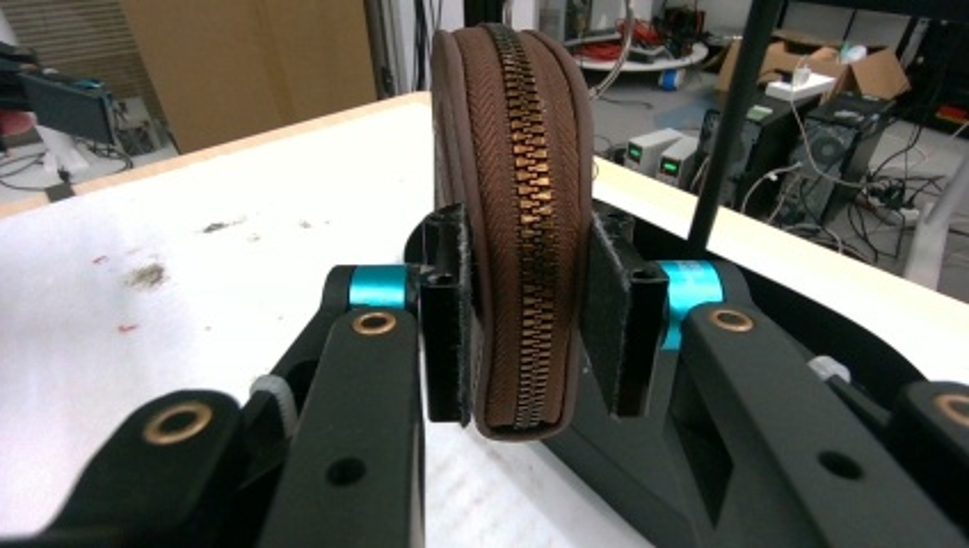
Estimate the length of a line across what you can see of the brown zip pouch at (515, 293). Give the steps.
True span ≈ 9.9 cm
Edges: (510, 30), (519, 438)
Apparent span = sqrt((519 - 510)^2 + (438 - 30)^2) = 408 px
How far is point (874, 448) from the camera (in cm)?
5.2
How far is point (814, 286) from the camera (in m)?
0.335
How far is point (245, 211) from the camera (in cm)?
41.2
